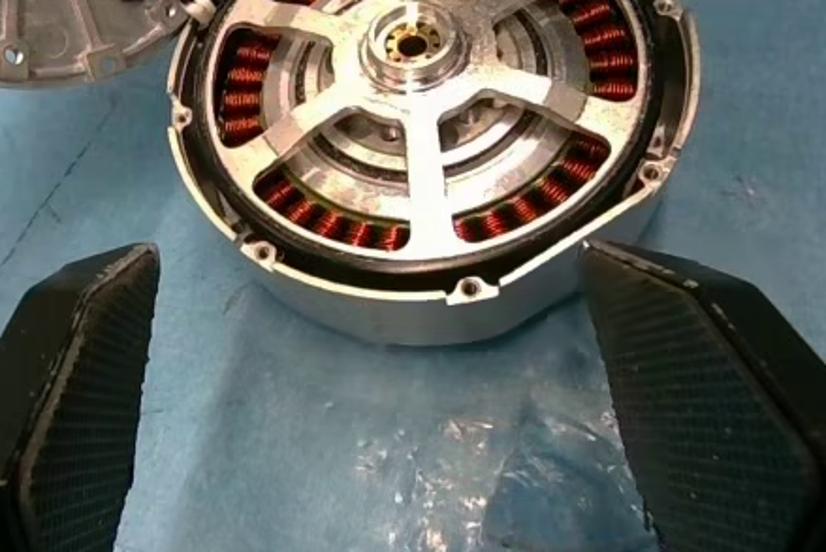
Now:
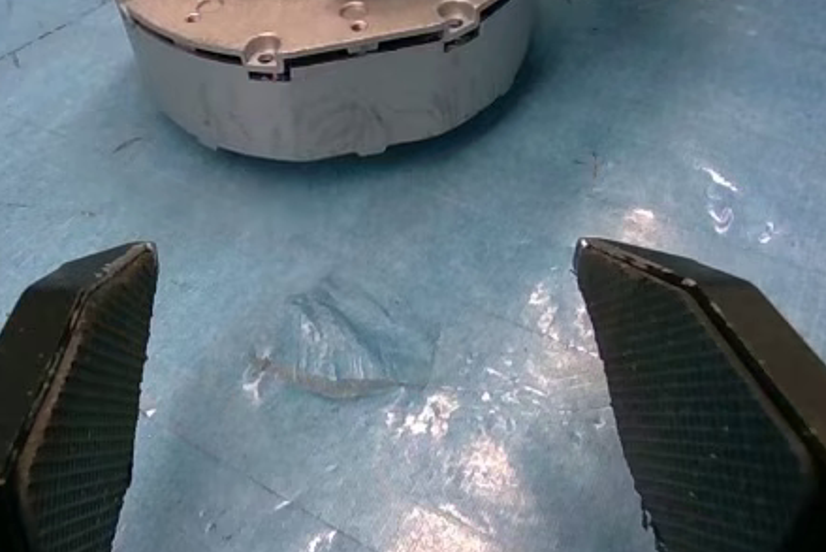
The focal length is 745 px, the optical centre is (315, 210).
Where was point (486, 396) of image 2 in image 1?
hidden
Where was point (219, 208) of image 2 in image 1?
[376, 357]
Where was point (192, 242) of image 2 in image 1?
[368, 410]
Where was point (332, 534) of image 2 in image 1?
out of view
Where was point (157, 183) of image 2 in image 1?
[293, 342]
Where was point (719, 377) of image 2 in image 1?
on the gripper
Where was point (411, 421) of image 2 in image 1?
out of view
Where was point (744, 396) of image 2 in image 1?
on the gripper
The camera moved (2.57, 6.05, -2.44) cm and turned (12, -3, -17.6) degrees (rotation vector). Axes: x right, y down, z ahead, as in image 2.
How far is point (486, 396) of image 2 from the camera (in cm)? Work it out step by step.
In image 1: hidden, so can't triangulate
Depth by eye: about 12.3 cm
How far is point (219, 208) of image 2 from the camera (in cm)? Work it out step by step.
In image 1: (376, 357)
Lens distortion: small
Corrected for the turn = (376, 357) rotated by (-12, 3, 17.6) degrees = (345, 546)
Disparity in y = 546 - 208 = 338 px
Pixels from centre = 546 - 210 = 336 px
Depth = (focal length * move down - pixels from centre * move ahead) / disparity = (745 * 6.05 - 336 * (-2.44)) / 338 = (4507.25 - (-819.84)) / 338 = 5327.09 / 338 = 15.8 cm
